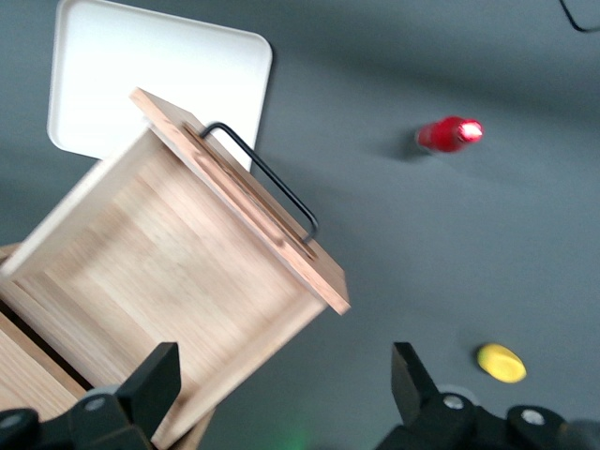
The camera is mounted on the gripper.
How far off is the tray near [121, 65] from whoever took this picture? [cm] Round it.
The depth is 64cm.

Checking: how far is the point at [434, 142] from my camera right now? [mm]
The camera is 526mm from the point at [434, 142].

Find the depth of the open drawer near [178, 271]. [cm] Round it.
48cm, roughly.

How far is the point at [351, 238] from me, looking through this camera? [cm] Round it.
67cm, roughly.

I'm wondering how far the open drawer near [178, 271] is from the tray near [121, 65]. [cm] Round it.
Looks like 41cm.

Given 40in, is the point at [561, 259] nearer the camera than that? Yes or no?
yes

